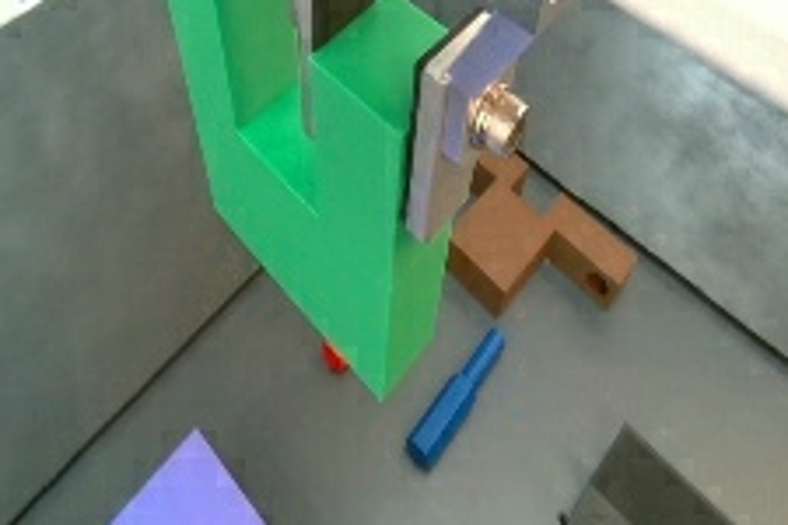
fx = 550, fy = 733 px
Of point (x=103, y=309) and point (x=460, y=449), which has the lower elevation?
point (x=460, y=449)
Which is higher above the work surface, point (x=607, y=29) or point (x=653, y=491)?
point (x=607, y=29)
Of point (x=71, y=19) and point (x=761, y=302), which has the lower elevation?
point (x=761, y=302)
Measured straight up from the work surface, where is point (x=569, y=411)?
0.000 m
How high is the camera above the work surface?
0.380 m
